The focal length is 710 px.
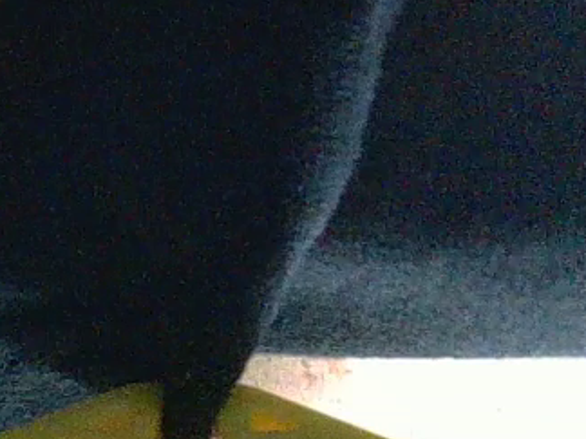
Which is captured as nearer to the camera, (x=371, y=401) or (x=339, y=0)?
(x=339, y=0)

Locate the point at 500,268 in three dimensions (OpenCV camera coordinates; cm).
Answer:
(2.4, 0.6, 8.9)

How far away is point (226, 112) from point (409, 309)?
3.4 centimetres

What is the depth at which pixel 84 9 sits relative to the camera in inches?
3.02

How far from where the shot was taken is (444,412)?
111 millimetres

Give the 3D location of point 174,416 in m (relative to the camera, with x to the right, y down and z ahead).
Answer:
(-0.015, 0.024, 0.088)

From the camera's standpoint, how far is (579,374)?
0.11 meters

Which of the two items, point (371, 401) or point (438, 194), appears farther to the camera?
point (371, 401)

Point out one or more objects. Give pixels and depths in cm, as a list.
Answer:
- black t-shirt (143, 181): 8.2 cm

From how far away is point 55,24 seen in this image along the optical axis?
0.251ft

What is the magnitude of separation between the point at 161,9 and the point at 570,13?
0.05 metres

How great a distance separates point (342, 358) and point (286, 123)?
3.6cm

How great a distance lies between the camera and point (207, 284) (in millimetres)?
85

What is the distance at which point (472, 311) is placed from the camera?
0.302 feet

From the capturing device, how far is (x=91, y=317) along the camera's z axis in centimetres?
8.7

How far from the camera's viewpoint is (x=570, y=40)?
0.09 meters
